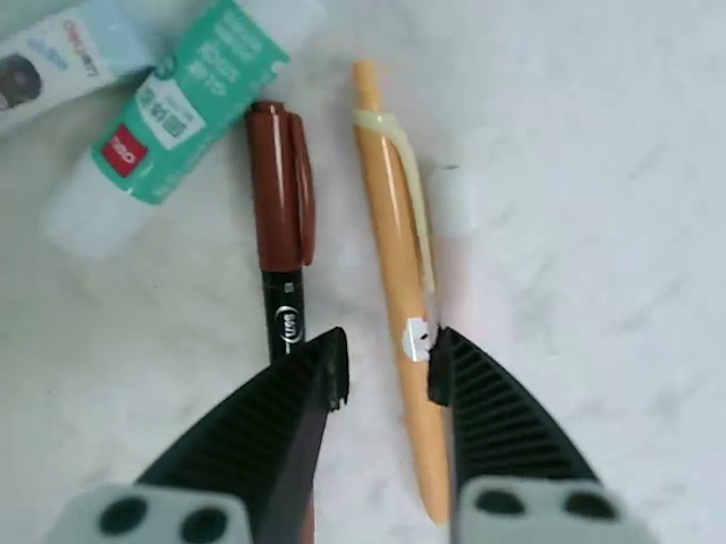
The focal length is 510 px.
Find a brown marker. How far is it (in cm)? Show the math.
Position in the image: (281, 193)
Opposite edges: (257, 233), (315, 228)
Size in pixels = sqrt((315 - 257)**2 + (233 - 228)**2) = 58 px
Physical size ~ 1.5 cm
Distance = focal length * physical size / size in pixels = 510 * 1.5 / 58 = 13.2 cm
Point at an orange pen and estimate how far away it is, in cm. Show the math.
Position in the image: (397, 227)
Opposite edges: (386, 295), (435, 287)
Size in pixels = sqrt((435 - 386)**2 + (295 - 287)**2) = 50 px
Physical size ~ 1.5 cm
Distance = focal length * physical size / size in pixels = 510 * 1.5 / 50 = 15.3 cm
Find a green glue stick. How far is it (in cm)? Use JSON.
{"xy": [182, 113], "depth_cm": 11.5}
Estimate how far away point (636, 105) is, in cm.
13.4
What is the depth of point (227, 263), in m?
0.148
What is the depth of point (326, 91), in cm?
13.2
